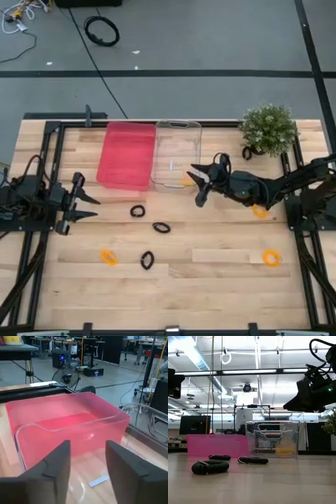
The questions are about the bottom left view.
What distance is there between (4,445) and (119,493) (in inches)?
12.29

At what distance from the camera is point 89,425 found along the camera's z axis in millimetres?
286

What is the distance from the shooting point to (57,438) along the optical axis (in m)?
0.264

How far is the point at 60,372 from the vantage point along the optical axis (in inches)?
105.57

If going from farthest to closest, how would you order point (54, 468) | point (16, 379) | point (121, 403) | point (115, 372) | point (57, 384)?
point (115, 372), point (16, 379), point (121, 403), point (57, 384), point (54, 468)

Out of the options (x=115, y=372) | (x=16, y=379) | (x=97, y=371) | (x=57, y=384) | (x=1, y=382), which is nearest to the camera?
(x=57, y=384)

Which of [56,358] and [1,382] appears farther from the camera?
[56,358]

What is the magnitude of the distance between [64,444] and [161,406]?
2334 millimetres

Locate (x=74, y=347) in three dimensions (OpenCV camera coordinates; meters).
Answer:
(-0.293, -2.167, 4.538)

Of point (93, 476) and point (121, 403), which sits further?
point (121, 403)

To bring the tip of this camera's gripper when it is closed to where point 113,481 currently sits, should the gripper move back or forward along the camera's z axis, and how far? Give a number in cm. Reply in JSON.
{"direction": "back", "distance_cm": 1.9}

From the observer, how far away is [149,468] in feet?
0.222

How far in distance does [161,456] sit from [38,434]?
268mm

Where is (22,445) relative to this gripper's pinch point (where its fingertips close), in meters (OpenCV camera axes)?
(-0.102, 0.022, 0.126)

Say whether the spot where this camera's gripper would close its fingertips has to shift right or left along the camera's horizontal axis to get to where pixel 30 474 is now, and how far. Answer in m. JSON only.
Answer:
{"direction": "left", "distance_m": 0.025}

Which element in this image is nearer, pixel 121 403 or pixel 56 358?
pixel 121 403

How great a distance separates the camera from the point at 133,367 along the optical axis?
534.5cm

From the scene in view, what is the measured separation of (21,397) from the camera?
0.544 metres

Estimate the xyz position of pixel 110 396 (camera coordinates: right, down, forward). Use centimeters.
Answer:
(51.7, -47.6, 304.5)

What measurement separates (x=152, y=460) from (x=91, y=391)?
0.360 metres

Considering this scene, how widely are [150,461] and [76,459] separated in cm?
15.5

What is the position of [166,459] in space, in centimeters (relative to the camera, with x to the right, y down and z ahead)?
(17.7, 8.5, 33.3)

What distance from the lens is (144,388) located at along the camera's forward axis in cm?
320.7

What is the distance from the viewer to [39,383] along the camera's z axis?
696 millimetres

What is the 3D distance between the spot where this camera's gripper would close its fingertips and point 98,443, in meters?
0.224

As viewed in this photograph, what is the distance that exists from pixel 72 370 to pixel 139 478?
304.4 centimetres

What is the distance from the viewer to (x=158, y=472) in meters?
0.064
